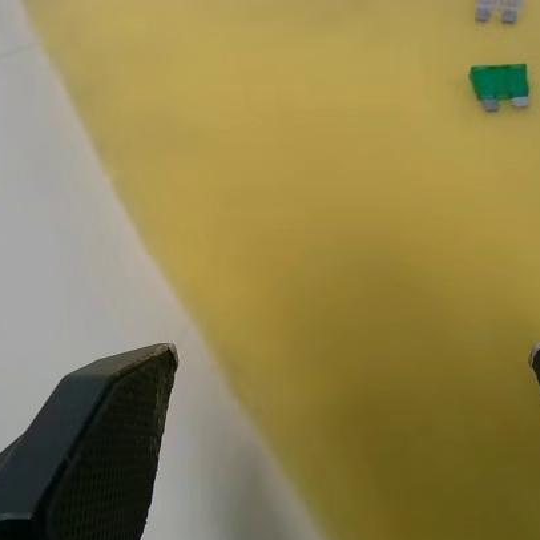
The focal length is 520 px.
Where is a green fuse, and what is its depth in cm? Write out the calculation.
Pixel: (499, 83)
Edges: (473, 88), (529, 86)
Size in the image = √((529 - 473)² + (88 - 86)²) = 56 px
Actual size ≈ 1.9 cm
Distance = focal length × actual size / size in the image = 520 × 1.9 / 56 = 17.6 cm
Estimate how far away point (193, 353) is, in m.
0.144
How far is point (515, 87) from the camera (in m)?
0.178
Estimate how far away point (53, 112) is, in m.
0.215
